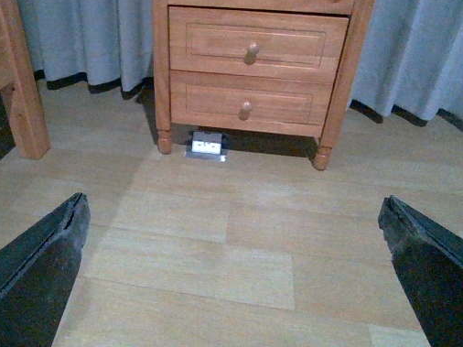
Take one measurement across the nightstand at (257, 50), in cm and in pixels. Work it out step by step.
True size ≈ 42.7 cm
Opposite edges: (155, 40), (357, 61)
Size in the image = √((357 - 155)² + (61 - 40)²) = 203 px
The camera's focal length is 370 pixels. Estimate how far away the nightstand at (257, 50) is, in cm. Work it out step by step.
Depth = focal length · true size / size in the image = 370 · 42.7 / 203 = 77.8 cm
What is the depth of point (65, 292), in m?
0.088
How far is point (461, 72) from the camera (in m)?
1.065
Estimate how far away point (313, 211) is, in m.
0.815
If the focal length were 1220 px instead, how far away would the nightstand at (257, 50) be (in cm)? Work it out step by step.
Depth = focal length · true size / size in the image = 1220 · 42.7 / 203 = 256.6 cm
